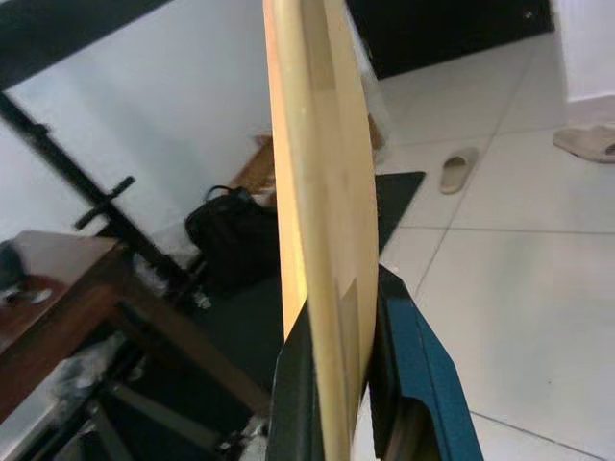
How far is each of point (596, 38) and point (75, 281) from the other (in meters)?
1.349

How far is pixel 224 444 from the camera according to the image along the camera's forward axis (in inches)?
32.70

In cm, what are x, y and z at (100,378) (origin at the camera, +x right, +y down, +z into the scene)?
(-62.9, 46.4, 117.5)

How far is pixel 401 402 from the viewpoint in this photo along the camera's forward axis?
0.067 meters

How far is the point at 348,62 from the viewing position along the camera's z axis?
3.35 inches

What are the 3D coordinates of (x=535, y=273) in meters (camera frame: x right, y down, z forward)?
(0.521, 0.108, 0.885)

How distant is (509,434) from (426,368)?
790 mm

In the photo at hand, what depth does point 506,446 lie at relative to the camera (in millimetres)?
683

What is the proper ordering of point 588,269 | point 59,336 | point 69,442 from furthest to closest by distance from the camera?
point 69,442
point 588,269
point 59,336

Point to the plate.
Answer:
[323,220]

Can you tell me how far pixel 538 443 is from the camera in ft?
2.183

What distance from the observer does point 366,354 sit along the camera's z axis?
2.89 inches

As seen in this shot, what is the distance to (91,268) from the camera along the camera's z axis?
21.33 inches

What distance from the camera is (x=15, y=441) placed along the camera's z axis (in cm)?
119.0

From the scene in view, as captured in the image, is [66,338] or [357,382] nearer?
[357,382]

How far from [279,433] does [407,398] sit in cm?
2.3

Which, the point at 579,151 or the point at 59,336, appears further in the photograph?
the point at 579,151

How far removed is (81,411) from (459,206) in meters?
1.267
